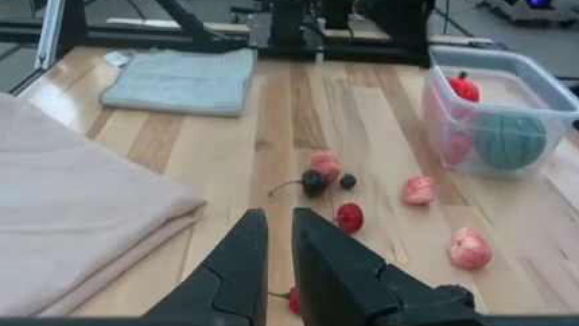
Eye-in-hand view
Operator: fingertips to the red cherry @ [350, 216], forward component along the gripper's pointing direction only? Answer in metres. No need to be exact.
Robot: 0.22 m
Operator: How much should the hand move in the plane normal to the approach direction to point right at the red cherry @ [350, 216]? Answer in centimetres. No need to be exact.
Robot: right 8 cm; down 12 cm
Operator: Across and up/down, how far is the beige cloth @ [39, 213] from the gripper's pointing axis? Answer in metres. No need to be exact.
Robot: left 0.18 m; down 0.12 m
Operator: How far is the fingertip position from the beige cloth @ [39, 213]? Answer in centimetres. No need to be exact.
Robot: 31 cm
